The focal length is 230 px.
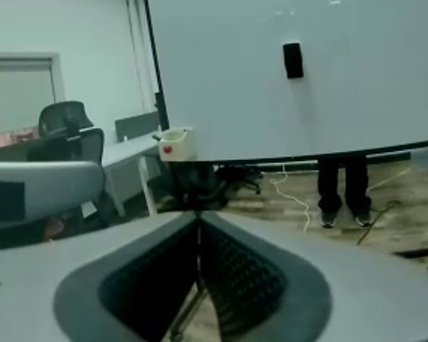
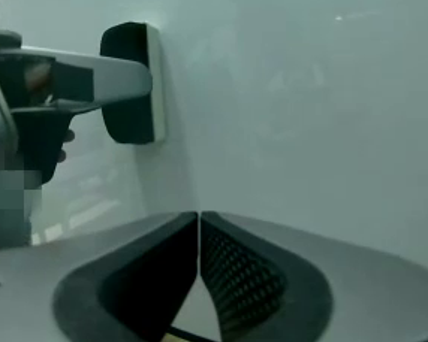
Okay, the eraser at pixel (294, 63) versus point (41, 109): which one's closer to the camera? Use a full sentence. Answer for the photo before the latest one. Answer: Of point (41, 109) and the eraser at pixel (294, 63), the one nearer the lens is the eraser at pixel (294, 63).
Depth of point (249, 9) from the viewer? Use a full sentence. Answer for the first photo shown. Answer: Point (249, 9) lies at roughly 616 millimetres from the camera.
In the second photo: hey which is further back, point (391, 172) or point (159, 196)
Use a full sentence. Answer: Of point (391, 172) and point (159, 196), the more distant from the viewpoint is point (159, 196).
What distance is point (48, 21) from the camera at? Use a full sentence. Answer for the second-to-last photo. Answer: The z-distance from the camera to point (48, 21) is 1490 millimetres.
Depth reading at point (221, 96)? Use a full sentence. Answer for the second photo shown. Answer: The distance from the camera to point (221, 96) comes out to 173 millimetres.
